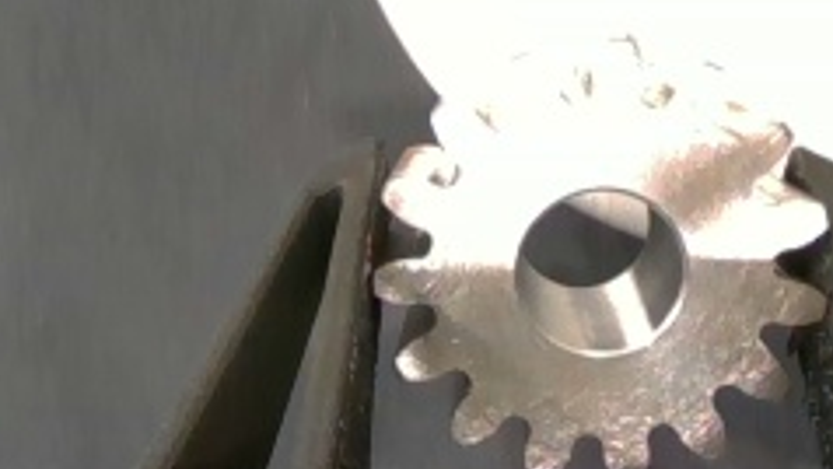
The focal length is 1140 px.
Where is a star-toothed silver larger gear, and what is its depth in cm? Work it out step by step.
Location: (537, 169)
Edge pixels: (433, 308), (818, 203)
Size in pixels = sqrt((818 - 433)^2 + (308 - 203)^2) = 399 px
True size: about 3.6 cm
Distance = focal length * true size / size in pixels = 1140 * 3.6 / 399 = 10.3 cm
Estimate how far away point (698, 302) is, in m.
0.10
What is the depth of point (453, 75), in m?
0.17
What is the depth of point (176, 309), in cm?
17.7
